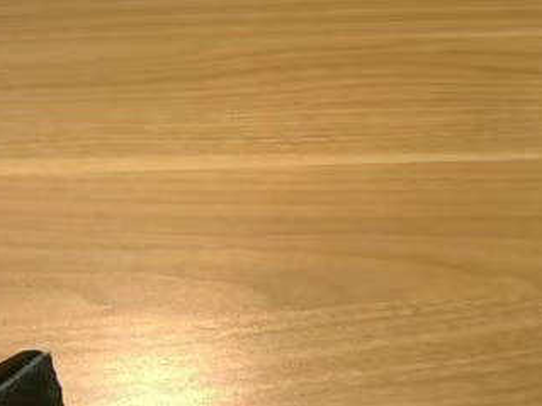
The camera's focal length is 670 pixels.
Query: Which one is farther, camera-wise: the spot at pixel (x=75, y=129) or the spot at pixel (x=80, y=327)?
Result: the spot at pixel (x=75, y=129)
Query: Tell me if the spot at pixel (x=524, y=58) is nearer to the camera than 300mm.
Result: no
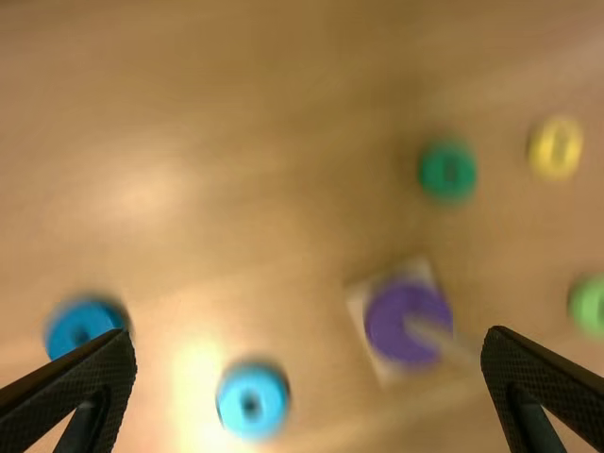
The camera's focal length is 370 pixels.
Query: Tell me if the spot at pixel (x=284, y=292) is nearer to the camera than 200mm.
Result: no
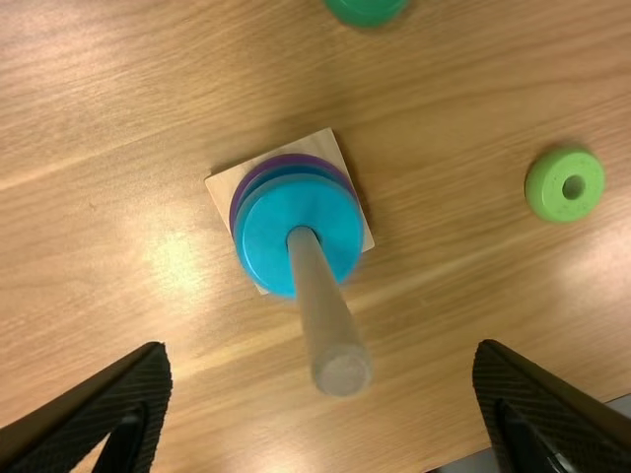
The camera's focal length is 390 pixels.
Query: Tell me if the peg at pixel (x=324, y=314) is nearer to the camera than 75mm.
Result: no
